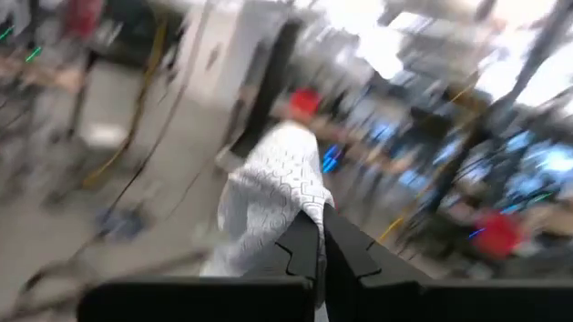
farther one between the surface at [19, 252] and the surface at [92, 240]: surface at [92, 240]
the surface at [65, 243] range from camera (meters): 1.5
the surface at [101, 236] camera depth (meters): 1.7
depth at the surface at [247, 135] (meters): 1.9
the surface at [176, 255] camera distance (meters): 1.8
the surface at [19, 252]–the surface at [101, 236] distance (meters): 0.4
